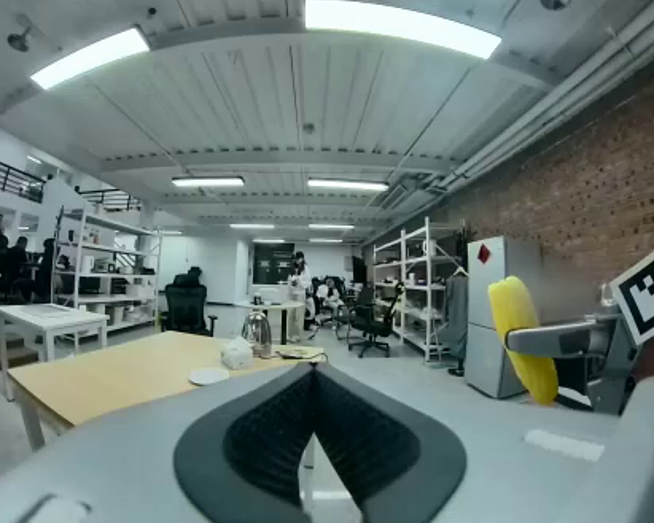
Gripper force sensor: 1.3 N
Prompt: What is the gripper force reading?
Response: 1.3 N

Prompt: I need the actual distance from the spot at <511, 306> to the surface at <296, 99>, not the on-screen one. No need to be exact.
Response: 2.5 m

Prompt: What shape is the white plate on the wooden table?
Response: The white plate is round.

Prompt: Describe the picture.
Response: A wide-angle view of a large workshop-like office shows a dark gripper in front, a wooden table with a kettle on it, office chairs, white shelves, a brick wall and a fridge next to a yellow object.

